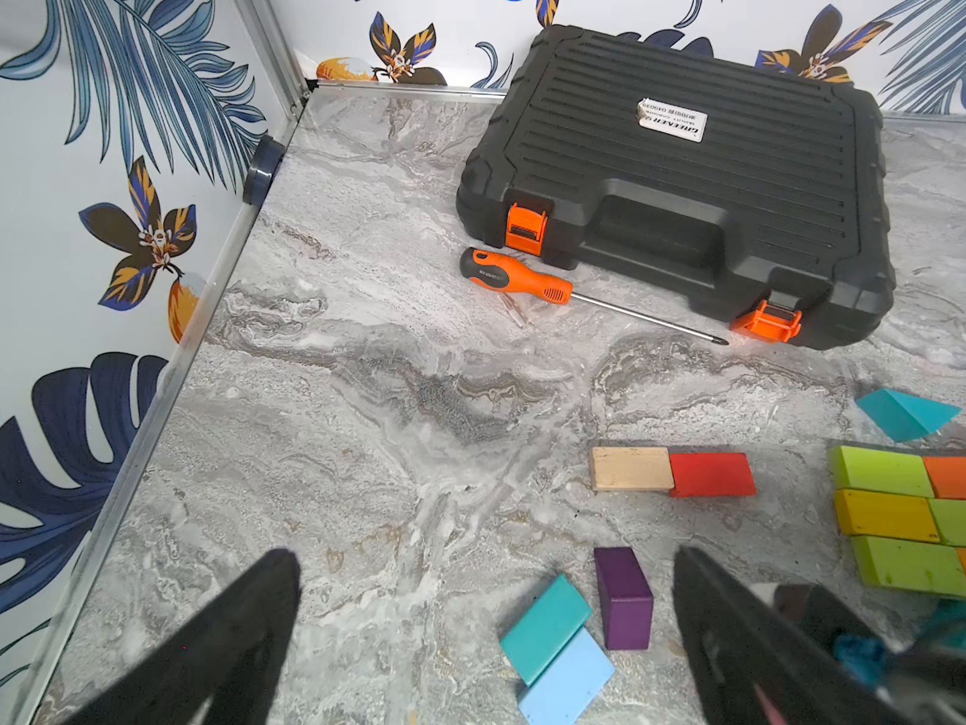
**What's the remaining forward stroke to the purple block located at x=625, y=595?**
About 4.2 inches.

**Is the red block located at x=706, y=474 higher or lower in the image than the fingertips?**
The red block located at x=706, y=474 is higher in the image.

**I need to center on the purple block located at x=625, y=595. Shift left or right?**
That's right.

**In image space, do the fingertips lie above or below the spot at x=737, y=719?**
The fingertips appear above the spot at x=737, y=719 in the picture.

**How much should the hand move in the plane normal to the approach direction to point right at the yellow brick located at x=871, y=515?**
Move 11.2 inches right and 6.0 inches down.

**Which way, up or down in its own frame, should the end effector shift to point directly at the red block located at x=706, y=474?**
The gripper should go down.

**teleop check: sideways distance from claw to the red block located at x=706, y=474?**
That's 6.7 inches right.

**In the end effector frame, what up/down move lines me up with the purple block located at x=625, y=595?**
6.8 inches down in the wrist view.

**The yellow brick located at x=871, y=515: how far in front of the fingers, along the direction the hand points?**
I'd say 5.9 inches.

